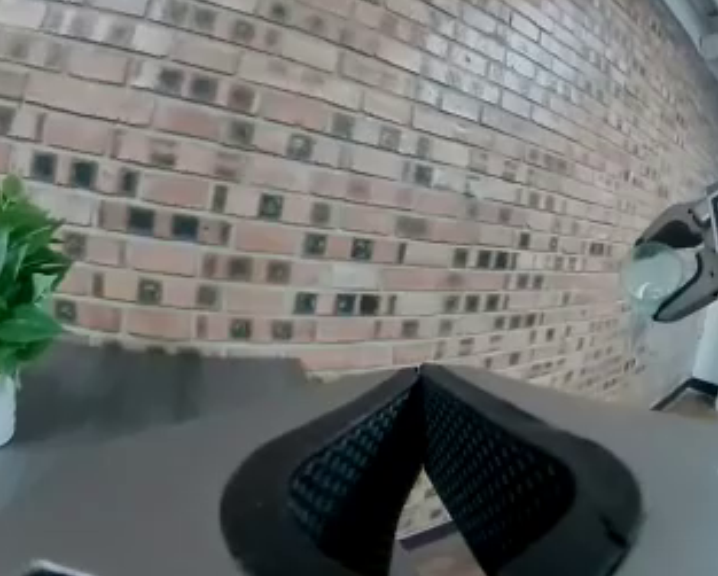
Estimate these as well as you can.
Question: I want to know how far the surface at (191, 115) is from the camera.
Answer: 20.9 inches

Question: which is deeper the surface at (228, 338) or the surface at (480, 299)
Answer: the surface at (480, 299)

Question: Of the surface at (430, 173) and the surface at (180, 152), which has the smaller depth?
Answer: the surface at (180, 152)

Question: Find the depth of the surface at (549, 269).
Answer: 38.1 inches

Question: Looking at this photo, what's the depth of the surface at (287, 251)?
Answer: 26.4 inches

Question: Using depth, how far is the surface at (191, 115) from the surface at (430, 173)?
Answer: 19.5 inches

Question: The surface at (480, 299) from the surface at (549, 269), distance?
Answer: 11.2 inches

